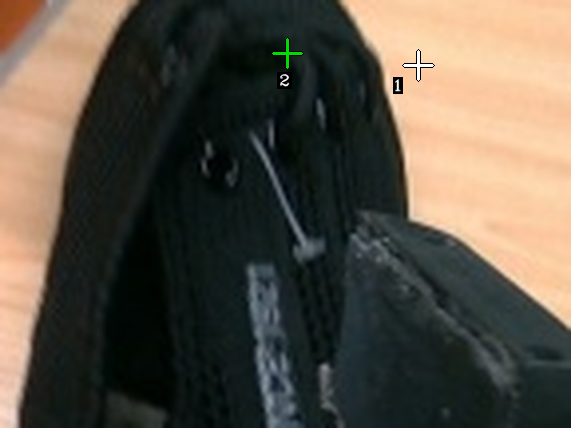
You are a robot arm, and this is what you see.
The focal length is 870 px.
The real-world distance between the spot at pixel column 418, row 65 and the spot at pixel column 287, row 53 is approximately 14 centimeters.
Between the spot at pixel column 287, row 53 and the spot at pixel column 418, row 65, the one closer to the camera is the spot at pixel column 287, row 53.
